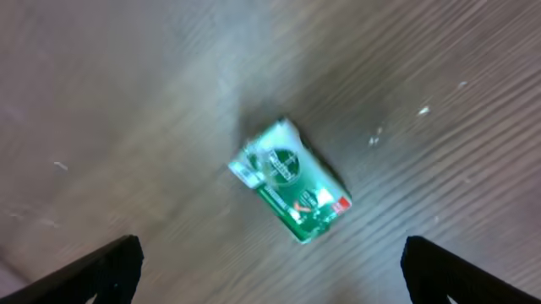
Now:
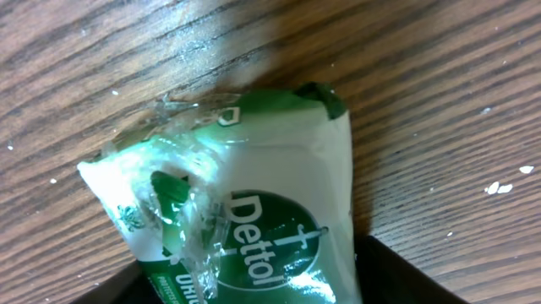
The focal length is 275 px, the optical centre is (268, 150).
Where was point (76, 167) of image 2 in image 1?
[214, 168]
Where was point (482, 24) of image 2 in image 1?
[335, 88]
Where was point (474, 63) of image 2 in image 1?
[339, 99]
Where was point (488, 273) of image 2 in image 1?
[395, 182]
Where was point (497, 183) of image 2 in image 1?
[372, 138]
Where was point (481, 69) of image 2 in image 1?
[342, 100]
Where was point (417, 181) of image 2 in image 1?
[340, 145]
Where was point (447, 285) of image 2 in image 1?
[380, 193]
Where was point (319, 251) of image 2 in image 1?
[300, 169]
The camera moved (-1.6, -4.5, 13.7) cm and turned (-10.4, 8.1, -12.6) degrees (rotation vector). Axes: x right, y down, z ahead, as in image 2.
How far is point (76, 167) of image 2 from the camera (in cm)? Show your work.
Same point in image 1: (214, 168)
Lens distortion: small
With the camera's turn undone = (214, 168) rotated by (10.4, -8.1, 12.6) degrees = (175, 101)
Parallax in x = 175 - 76 = 99 px
Pixels from centre = 175 - 268 = -93 px
Depth = (focal length × move right - pixels from centre × move ahead) / parallax = (275 × (-1.6) - (-93) × 13.7) / 99 = (-440 - (-1274.1)) / 99 = 834.1 / 99 = 8.4 cm
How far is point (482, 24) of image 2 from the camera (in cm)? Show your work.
Same point in image 1: (335, 88)
Lens distortion: small
With the camera's turn undone = (335, 88) rotated by (10.4, -8.1, 12.6) degrees = (315, 48)
Parallax in x = 315 - 482 = -167 px
Pixels from centre = 315 - 268 = 47 px
Depth = (focal length × move right - pixels from centre × move ahead) / parallax = (275 × (-1.6) - 47 × 13.7) / (-167) = (-440 - 643.9) / (-167) = -1083.9 / (-167) = 6.5 cm
